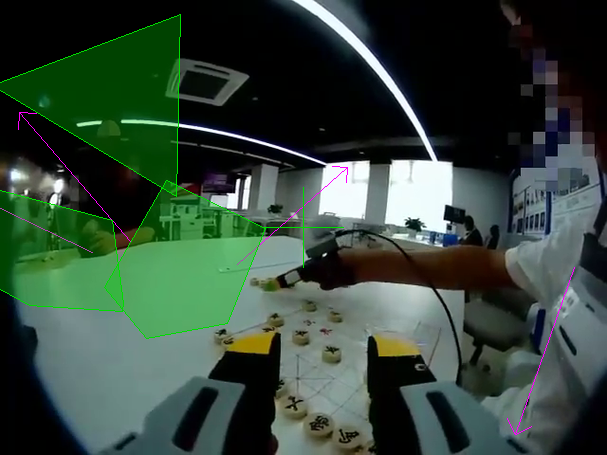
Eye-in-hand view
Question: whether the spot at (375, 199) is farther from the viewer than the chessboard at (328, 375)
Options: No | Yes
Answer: Yes

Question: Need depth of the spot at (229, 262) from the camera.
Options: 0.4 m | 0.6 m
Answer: 0.6 m

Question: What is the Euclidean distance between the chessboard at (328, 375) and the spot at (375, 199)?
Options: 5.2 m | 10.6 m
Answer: 5.2 m

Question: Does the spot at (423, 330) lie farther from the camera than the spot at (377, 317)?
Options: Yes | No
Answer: No

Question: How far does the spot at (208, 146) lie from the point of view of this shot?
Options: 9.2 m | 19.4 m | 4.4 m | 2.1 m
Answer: 4.4 m

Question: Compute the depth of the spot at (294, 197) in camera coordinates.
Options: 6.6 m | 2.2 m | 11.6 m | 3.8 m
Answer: 6.6 m

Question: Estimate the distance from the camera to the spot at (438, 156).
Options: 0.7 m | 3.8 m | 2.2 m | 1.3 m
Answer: 3.8 m

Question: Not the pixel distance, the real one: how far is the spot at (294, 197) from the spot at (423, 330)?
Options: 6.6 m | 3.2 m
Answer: 6.6 m

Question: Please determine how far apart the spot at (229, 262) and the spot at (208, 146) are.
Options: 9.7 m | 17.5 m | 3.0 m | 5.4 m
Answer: 5.4 m

